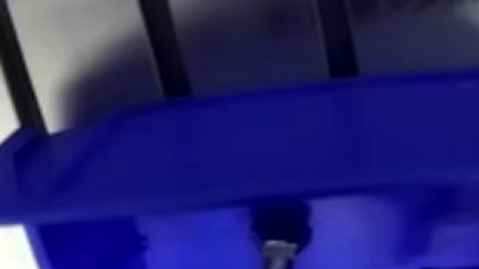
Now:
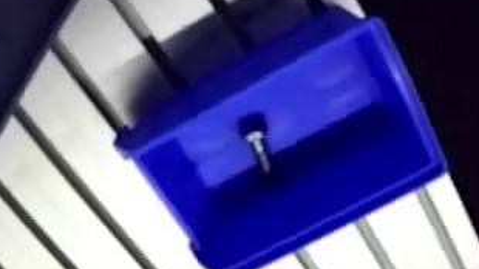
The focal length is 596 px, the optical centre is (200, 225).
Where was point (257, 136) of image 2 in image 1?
[283, 251]
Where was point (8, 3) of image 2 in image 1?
out of view
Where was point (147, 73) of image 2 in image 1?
[121, 36]
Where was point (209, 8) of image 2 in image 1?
out of view
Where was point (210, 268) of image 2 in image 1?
out of view
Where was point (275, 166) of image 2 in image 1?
out of view
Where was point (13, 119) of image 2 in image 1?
out of view
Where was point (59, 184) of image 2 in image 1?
out of view
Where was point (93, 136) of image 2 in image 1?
out of view
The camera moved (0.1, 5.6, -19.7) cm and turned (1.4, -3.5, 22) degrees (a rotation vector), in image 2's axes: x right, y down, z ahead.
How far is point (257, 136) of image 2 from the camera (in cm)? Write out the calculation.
Match in image 1: (283, 251)
Lens distortion: small
Corrected for the turn = (283, 251) rotated by (-1.4, 3.5, -22) degrees = (326, 225)
Shift in y = 225 - 136 = 89 px
Pixels from centre = 225 - 225 = 0 px
Depth = (focal length × move down - pixels from centre × move ahead) / shift = (596 × 5.6 - 0 × (-19.7)) / 89 = (3337.6 - 0) / 89 = 3337.6 / 89 = 37.5 cm
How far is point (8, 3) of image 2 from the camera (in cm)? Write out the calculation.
Match in image 1: out of view, so can't triangulate
Estimated depth ≈ 34.2 cm
